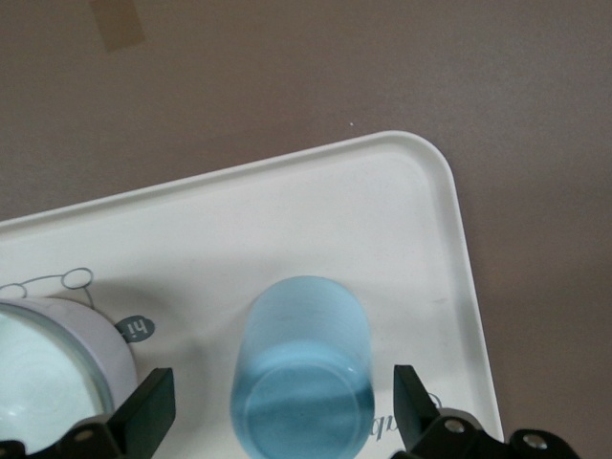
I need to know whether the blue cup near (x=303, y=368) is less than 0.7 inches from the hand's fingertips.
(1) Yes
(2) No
2

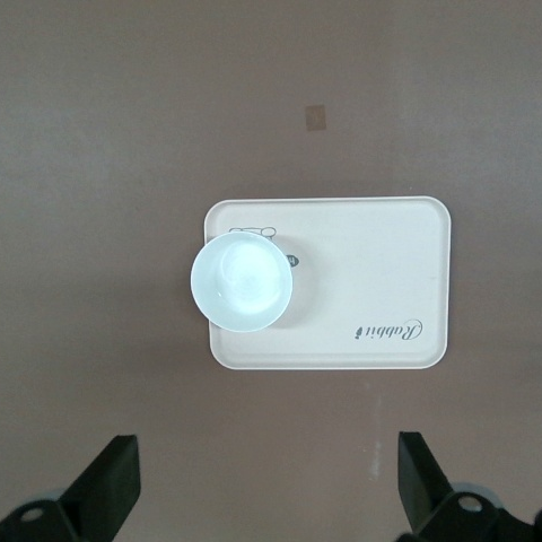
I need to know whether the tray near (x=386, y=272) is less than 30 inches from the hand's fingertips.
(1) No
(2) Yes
2

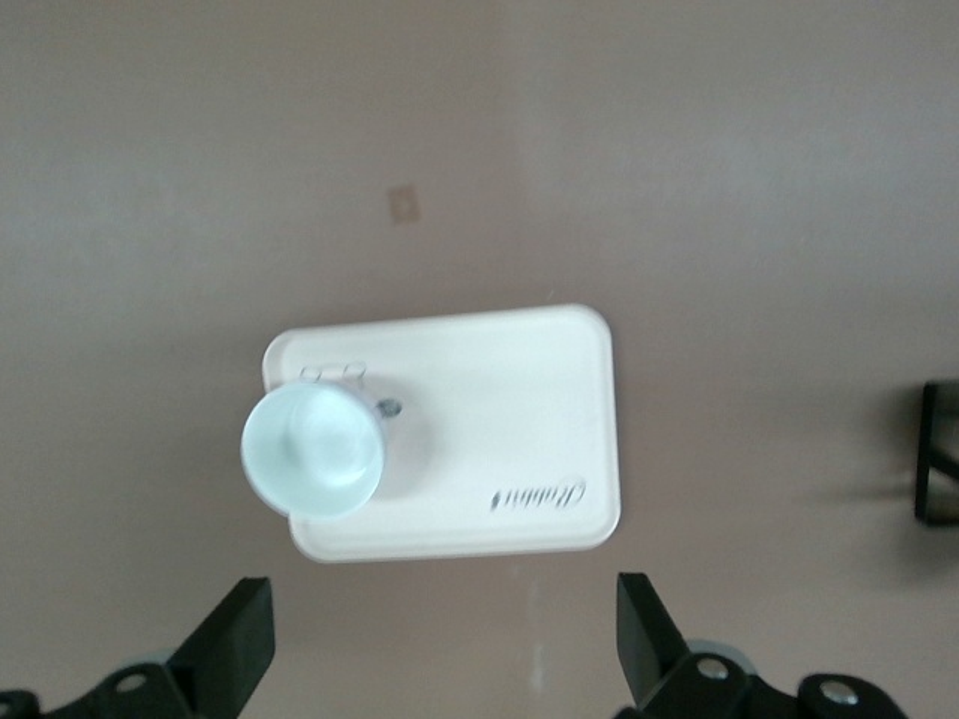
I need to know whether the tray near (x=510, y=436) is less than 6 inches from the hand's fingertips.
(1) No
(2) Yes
1

